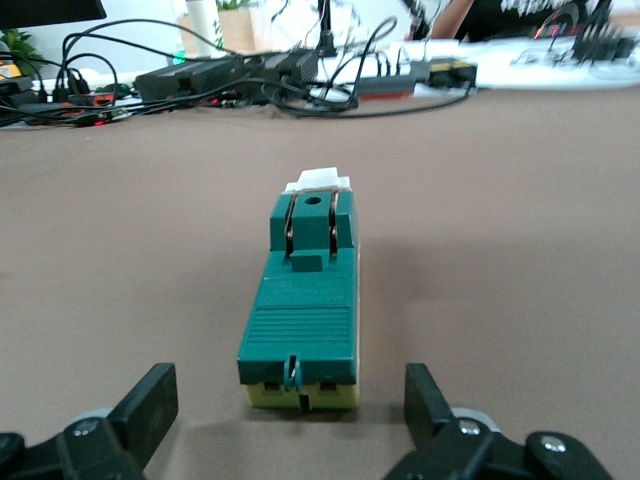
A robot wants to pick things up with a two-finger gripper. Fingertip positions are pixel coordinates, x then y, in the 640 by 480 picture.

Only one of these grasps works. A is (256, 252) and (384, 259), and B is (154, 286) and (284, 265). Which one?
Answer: A

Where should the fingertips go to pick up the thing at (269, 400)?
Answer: [[250, 279], [377, 275]]

